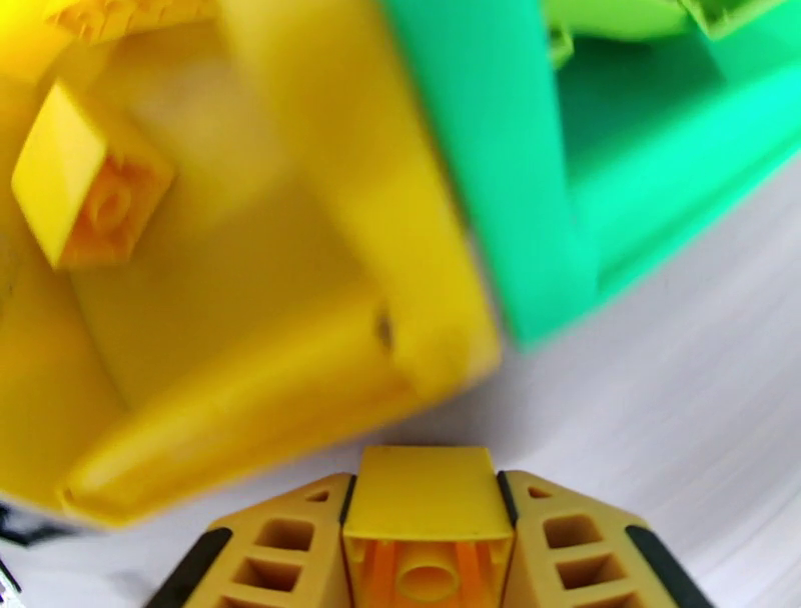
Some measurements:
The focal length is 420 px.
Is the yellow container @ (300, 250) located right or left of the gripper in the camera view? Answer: left
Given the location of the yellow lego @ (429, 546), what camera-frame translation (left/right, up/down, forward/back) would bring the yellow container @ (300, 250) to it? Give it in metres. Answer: right: 0.028, down: 0.057, back: 0.025
